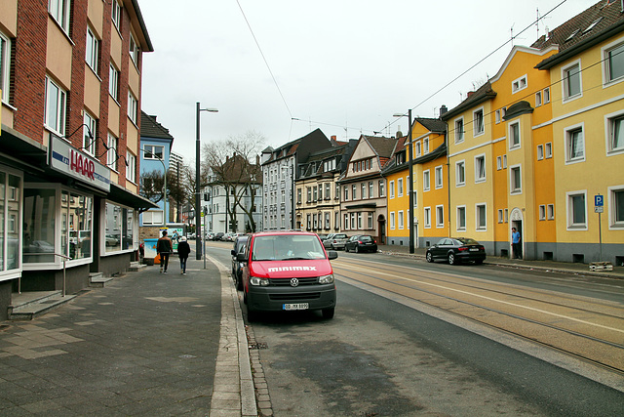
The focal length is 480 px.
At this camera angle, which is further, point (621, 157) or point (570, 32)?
point (570, 32)

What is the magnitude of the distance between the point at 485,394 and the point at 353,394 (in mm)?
1361

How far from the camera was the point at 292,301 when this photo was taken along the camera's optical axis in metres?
9.03

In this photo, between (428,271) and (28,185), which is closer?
(28,185)

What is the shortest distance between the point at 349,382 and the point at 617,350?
3954 millimetres

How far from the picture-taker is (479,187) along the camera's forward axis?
32875mm

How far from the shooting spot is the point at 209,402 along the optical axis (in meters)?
4.66

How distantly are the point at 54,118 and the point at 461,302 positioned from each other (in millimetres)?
11214

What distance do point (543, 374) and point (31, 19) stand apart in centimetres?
1148

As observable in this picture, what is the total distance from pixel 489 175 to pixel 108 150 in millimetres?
23312

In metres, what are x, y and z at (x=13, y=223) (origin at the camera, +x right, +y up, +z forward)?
(-5.72, -0.28, 9.26)

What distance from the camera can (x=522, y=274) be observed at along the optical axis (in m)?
19.6

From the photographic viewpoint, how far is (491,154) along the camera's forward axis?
31172mm

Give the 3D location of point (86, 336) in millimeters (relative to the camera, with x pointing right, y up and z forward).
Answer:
(-3531, -1998, 7570)

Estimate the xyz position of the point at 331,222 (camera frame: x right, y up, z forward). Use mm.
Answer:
(2631, -1797, 63688)

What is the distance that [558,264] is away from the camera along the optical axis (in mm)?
23734

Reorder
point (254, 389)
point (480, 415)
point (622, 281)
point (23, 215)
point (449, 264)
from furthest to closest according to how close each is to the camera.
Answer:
point (449, 264)
point (622, 281)
point (23, 215)
point (254, 389)
point (480, 415)

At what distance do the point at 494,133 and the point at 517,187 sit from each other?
4.34m

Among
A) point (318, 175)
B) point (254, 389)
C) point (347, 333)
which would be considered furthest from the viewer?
point (318, 175)

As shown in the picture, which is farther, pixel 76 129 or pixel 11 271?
pixel 76 129

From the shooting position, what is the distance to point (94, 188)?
13.8 meters

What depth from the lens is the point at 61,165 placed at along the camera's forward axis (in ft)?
32.0

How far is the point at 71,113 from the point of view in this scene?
13.5 metres
